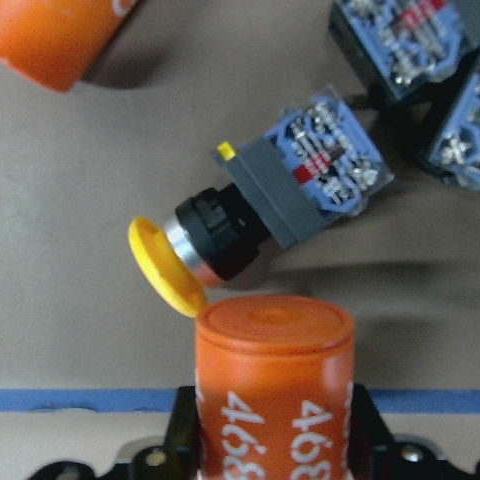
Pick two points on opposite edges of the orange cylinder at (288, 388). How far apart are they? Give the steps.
Real size ≈ 4.3 cm
Edge pixels: (197, 388), (351, 388)
Size in the image = 351 − 197 = 154 px
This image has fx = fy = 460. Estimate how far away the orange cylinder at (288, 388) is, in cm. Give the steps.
Distance = focal length × real size / size in the image = 460 × 4.3 / 154 = 12.8 cm
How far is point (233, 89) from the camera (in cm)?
15.8
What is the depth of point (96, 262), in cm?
17.5
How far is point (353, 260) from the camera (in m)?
0.165
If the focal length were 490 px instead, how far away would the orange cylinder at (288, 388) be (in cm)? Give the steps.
Distance = focal length × real size / size in the image = 490 × 4.3 / 154 = 13.7 cm
